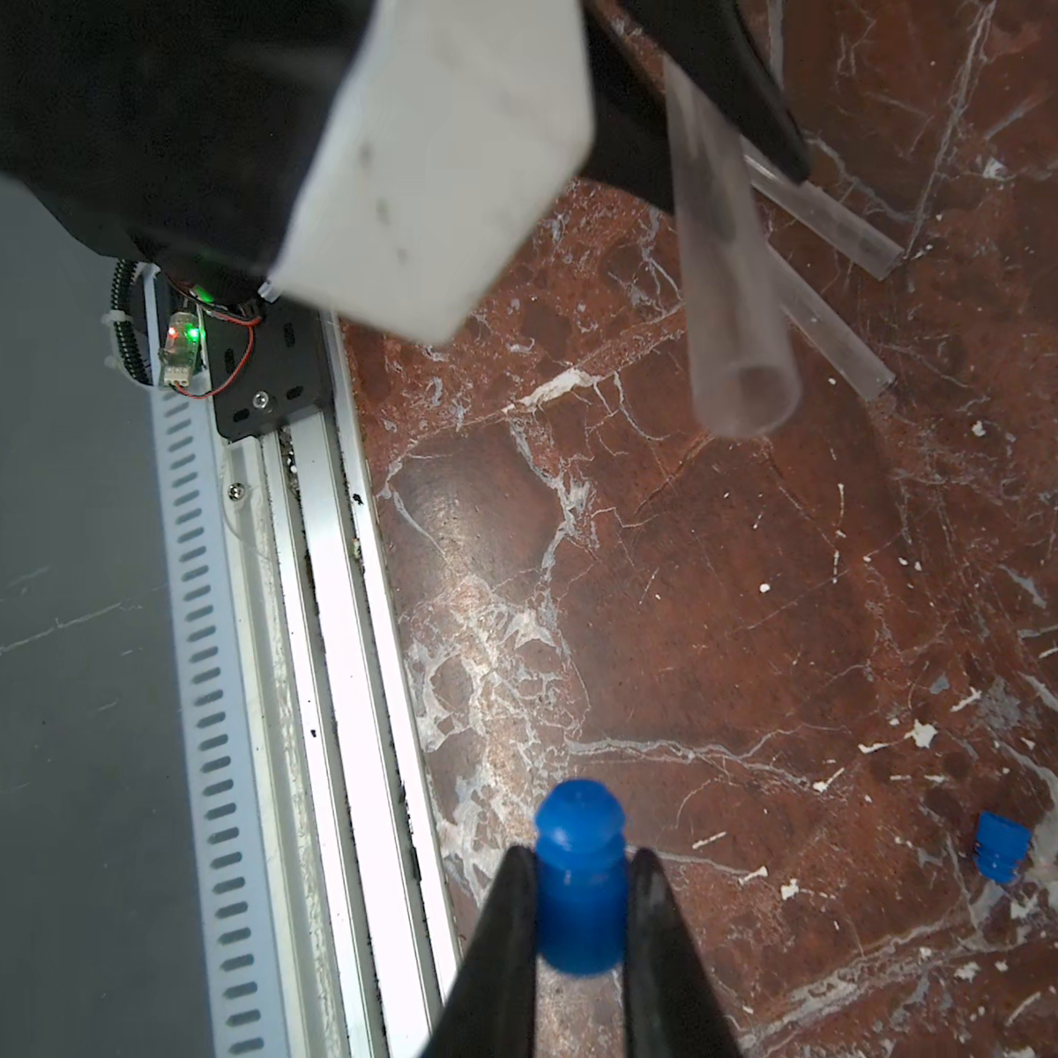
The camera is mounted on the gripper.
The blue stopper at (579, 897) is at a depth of 8 centimetres.
